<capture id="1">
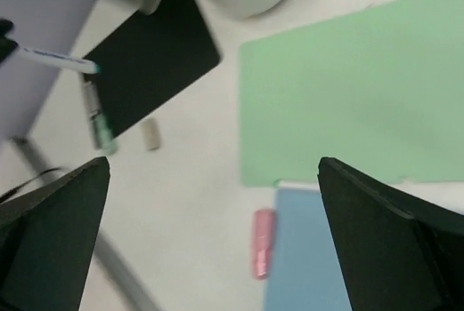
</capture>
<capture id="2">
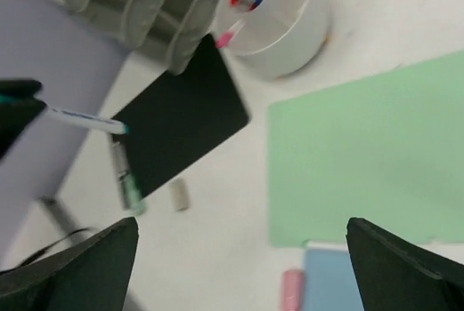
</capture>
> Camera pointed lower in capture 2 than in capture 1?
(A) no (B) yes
A
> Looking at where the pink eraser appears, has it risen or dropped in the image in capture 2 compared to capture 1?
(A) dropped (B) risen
A
